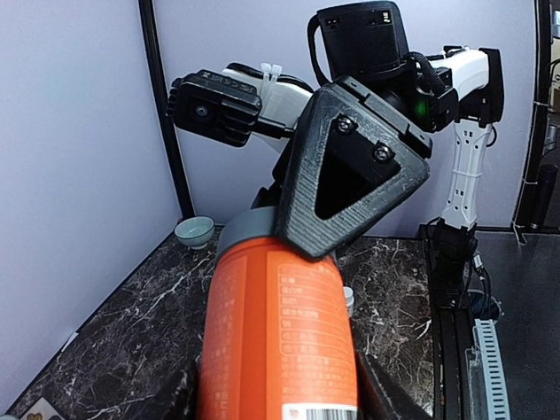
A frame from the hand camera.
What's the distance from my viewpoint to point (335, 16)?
I'd estimate 18.0 cm.

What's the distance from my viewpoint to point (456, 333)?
I'd estimate 45.2 cm.

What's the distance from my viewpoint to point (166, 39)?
I'd estimate 73.6 cm.

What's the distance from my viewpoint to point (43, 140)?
I'd estimate 48.2 cm.

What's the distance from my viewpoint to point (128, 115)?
I'd estimate 71.8 cm.

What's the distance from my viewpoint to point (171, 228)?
I'd estimate 92.4 cm.

